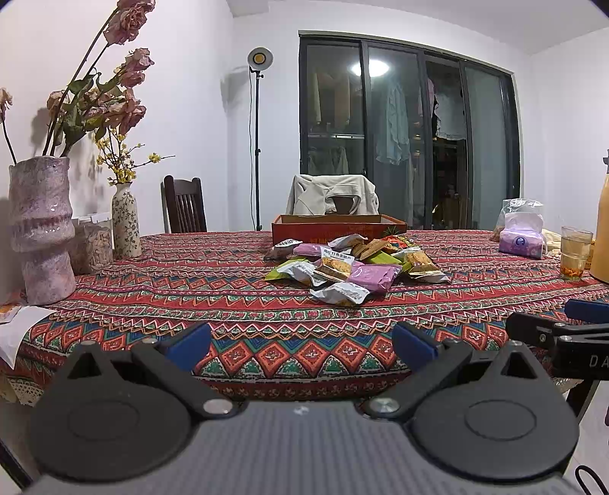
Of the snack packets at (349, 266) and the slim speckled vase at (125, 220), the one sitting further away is the slim speckled vase.
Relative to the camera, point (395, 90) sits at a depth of two hundred fourteen centimetres.
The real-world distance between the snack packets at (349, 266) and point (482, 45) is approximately three hundred eleven centimetres.
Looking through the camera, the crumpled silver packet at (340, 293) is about thirty-five centimetres away.
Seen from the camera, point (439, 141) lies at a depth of two hundred eighty-nine centimetres.
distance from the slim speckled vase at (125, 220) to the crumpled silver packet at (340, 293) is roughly fifty-four centimetres
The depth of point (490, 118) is two hundred thirteen centimetres.
